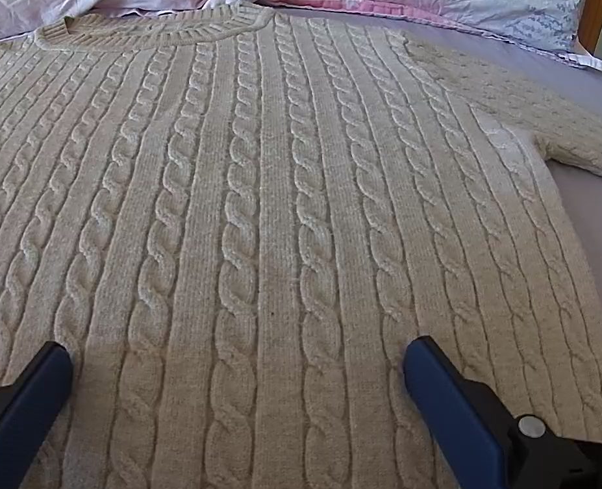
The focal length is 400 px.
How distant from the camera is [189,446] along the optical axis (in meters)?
0.09

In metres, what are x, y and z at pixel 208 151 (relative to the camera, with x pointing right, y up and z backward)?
(-0.040, 0.041, -0.167)

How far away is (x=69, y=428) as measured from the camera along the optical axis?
0.09m

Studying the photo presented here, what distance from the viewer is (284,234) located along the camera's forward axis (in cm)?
14.1

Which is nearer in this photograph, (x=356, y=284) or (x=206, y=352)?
(x=206, y=352)

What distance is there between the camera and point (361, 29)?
0.28 metres

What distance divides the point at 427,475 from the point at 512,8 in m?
0.43

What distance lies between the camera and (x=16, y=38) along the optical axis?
0.860 feet

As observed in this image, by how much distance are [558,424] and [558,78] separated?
0.37 m

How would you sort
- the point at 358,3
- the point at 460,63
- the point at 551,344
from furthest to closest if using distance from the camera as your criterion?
the point at 358,3
the point at 460,63
the point at 551,344

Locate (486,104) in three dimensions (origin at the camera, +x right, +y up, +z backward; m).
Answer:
(0.123, 0.089, -0.228)

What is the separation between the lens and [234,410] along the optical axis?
0.328 feet

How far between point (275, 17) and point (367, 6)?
12.4cm

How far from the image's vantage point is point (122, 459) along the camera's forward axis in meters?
0.09

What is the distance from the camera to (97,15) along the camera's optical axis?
0.954 ft

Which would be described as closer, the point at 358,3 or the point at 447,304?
the point at 447,304

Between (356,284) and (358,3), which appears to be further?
(358,3)

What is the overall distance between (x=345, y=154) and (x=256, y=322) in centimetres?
9.1

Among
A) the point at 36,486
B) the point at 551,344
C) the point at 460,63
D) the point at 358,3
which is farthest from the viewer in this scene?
the point at 358,3

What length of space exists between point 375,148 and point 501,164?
2.68 inches

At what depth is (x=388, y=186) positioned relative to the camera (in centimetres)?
16.3

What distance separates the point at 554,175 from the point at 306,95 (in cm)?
15.8

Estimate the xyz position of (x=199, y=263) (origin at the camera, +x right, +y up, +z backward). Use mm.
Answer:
(-34, -7, -130)
